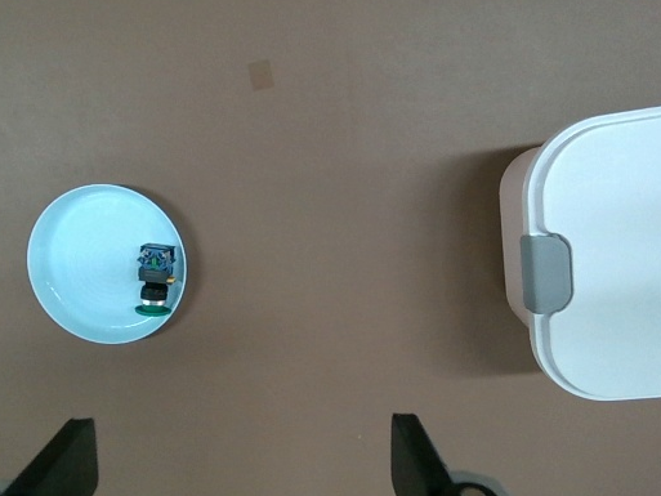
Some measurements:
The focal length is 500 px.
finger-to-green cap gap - 41 cm
